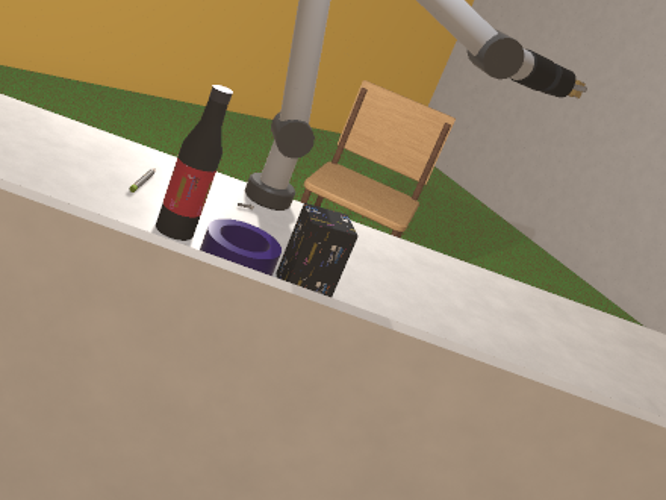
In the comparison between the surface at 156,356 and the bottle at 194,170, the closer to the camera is the surface at 156,356.
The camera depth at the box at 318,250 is 109 centimetres.
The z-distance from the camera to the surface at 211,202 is 131 centimetres.
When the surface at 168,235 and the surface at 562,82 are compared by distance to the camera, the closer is the surface at 168,235.
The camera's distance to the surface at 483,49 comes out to 124 centimetres.
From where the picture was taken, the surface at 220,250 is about 108 centimetres away.
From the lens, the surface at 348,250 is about 110 centimetres away.
